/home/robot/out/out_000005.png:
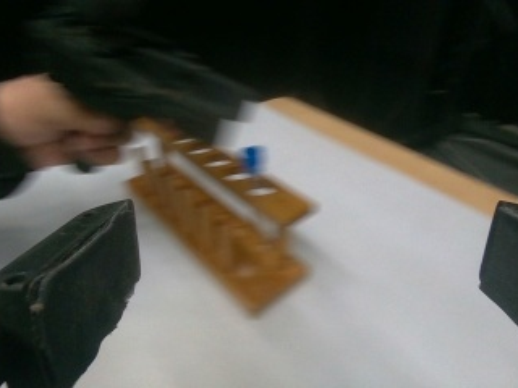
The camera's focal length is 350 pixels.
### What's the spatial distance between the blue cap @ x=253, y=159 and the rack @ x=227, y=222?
It comes to 56 millimetres.

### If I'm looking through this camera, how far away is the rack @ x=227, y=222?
283 millimetres.

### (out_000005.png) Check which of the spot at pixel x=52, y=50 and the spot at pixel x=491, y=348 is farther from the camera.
The more distant is the spot at pixel x=491, y=348.

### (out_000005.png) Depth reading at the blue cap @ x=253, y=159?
It's about 264 millimetres away.

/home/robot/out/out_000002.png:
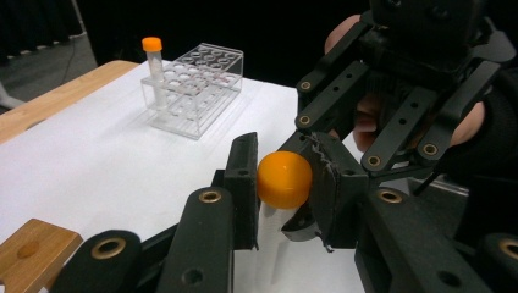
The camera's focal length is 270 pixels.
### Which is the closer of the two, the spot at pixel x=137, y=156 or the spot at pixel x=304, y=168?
The spot at pixel x=304, y=168 is nearer the lens.

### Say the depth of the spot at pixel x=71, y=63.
1878 millimetres from the camera.

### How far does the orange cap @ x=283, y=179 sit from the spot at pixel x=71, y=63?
It's about 2320 millimetres.

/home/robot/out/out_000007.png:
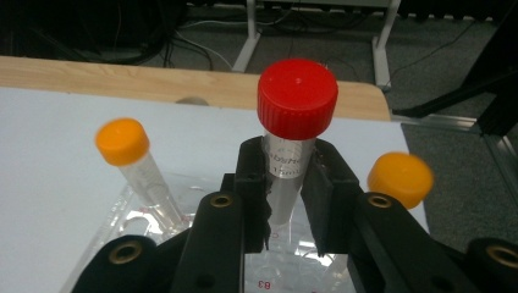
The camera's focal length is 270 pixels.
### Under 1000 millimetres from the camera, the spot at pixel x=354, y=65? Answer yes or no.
No.

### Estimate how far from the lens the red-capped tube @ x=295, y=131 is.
Estimated at 67 millimetres.

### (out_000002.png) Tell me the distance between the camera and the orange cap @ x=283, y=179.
Approximately 87 millimetres.

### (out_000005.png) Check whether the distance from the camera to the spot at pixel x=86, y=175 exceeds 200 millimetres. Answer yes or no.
Yes.

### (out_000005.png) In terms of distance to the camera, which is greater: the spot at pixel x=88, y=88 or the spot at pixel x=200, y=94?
That's the spot at pixel x=200, y=94.

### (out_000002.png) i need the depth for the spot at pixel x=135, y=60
Somewhere near 1412 millimetres.

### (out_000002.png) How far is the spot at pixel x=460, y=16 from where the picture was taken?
About 97 millimetres.

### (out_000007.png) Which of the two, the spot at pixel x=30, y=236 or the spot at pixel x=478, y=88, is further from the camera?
I think the spot at pixel x=478, y=88.

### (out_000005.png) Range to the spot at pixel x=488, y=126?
Somewhere near 1953 millimetres.

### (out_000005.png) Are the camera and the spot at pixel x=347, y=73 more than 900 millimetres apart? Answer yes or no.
Yes.

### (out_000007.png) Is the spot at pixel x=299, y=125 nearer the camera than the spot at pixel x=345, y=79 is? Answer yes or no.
Yes.

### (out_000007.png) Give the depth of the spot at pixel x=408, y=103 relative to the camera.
That's 1241 millimetres.

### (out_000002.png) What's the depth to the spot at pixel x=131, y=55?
Depth: 1389 millimetres.

